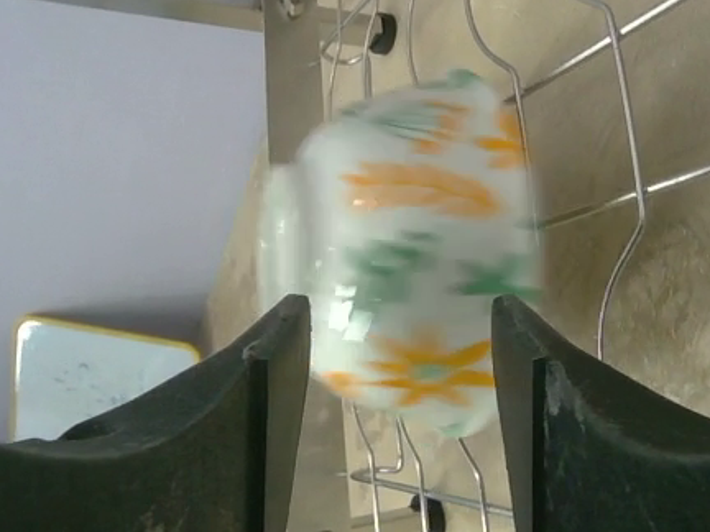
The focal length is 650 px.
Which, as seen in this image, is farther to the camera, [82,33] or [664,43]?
[82,33]

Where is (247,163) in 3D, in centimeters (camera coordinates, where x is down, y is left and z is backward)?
(-9.8, 10.1, -62.0)

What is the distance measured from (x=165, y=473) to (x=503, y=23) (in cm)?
25.3

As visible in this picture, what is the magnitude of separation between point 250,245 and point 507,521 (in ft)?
1.325

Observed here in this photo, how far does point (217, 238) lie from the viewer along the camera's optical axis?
2.305 ft

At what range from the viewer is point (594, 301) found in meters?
0.222

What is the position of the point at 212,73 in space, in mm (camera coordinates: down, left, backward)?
(-158, 116, -532)

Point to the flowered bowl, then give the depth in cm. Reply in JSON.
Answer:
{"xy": [411, 250], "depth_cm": 15.3}

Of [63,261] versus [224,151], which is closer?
[224,151]

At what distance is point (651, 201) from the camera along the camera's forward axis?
198 millimetres

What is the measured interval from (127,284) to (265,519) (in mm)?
677

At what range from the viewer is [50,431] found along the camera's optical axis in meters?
0.784

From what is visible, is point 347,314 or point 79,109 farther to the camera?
point 79,109

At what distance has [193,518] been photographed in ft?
0.229

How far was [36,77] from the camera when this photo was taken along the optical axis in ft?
1.667

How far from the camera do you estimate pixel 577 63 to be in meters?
0.227

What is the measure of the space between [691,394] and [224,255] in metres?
0.579

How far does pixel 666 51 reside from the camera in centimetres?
19.2
